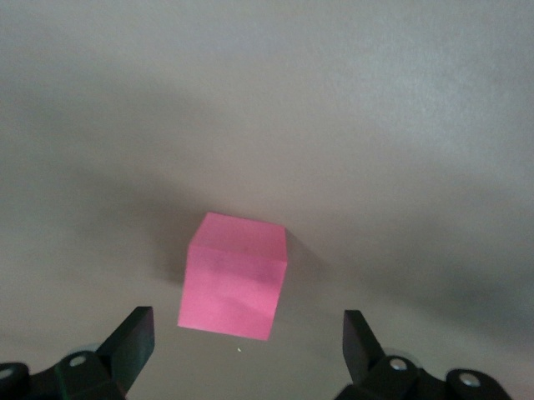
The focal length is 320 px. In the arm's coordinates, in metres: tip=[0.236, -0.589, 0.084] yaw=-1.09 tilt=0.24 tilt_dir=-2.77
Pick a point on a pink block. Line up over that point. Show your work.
Pink block: at (234, 277)
Where the gripper would land: (253, 291)
Gap right in the picture ≈ -0.011 m
Gap up in the picture ≈ 0.010 m
Picture right, in the arm's axes = (cos(yaw), sin(yaw)) = (cos(-1.09), sin(-1.09)) = (0.462, -0.887)
Picture up, in the arm's axes = (-sin(yaw), cos(yaw)) = (0.887, 0.462)
Move = gap right * picture right + gap up * picture up = -0.011 * (0.462, -0.887) + 0.010 * (0.887, 0.462) = (0.004, 0.014) m
Goal = tip + move = (0.236, -0.589) + (0.004, 0.014) = (0.240, -0.575) m
Distance to move = sqrt(0.004^2 + 0.014^2) = 0.015 m
Lined up before moving (within 0.02 m)? 0.015 < 0.02, so yes
